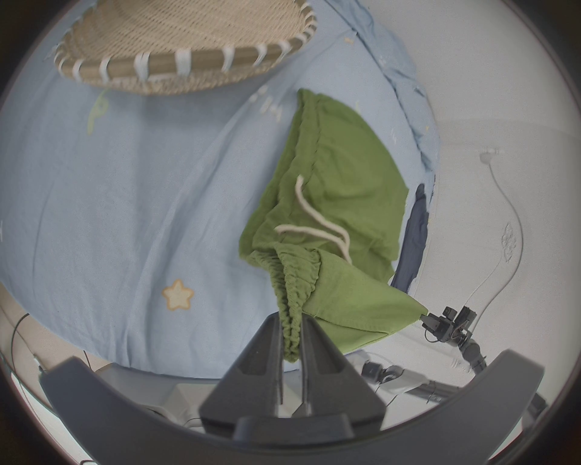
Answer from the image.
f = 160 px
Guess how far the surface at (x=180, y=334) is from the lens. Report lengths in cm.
About 14.6 cm.
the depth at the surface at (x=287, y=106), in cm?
About 17.5 cm.
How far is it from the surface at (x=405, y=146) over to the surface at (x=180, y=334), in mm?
About 763 mm.
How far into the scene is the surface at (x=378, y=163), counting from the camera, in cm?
About 30.3 cm.
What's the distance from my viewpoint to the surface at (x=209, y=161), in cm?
About 14.1 cm.
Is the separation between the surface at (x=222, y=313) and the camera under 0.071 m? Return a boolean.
False
